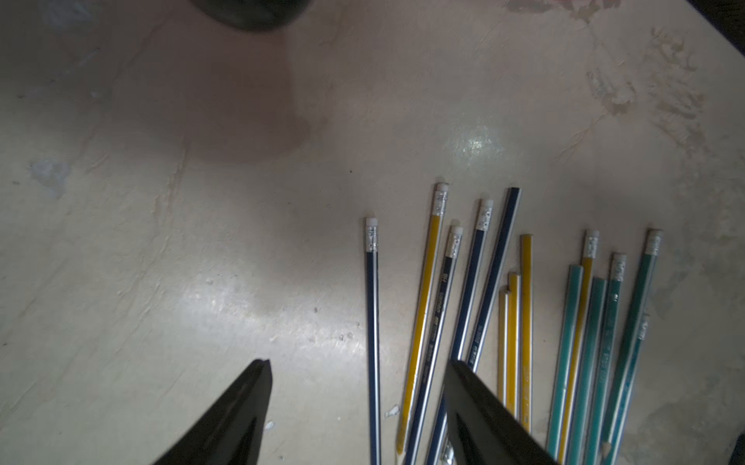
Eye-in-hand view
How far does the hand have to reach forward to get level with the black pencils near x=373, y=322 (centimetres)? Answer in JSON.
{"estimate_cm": 5.5}
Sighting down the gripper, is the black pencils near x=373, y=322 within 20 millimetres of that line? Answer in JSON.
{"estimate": false}
